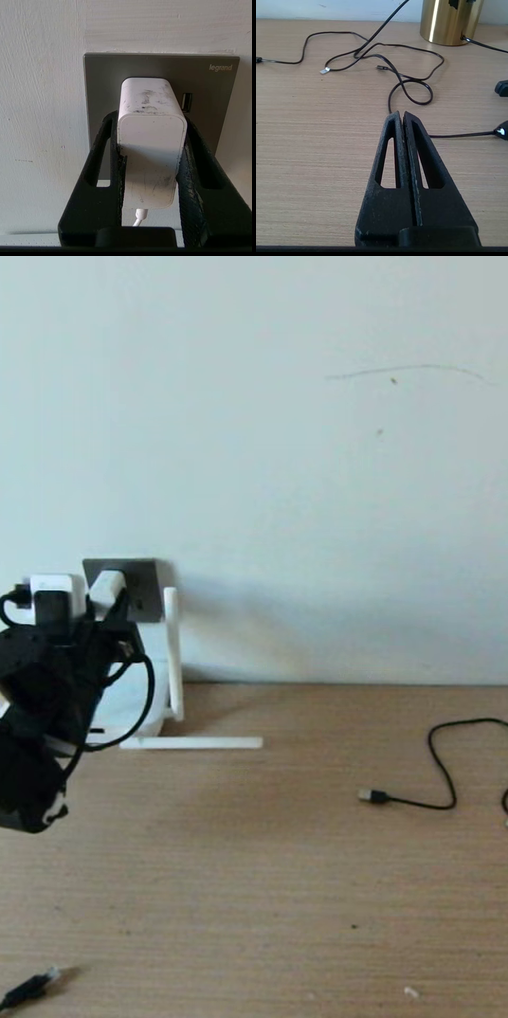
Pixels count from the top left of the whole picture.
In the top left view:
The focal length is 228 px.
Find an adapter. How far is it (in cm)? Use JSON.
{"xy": [150, 140], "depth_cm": 9.8}
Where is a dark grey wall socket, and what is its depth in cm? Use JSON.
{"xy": [207, 91], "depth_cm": 13.1}
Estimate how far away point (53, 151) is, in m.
0.164
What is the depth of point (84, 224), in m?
0.067
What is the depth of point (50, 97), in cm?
14.4
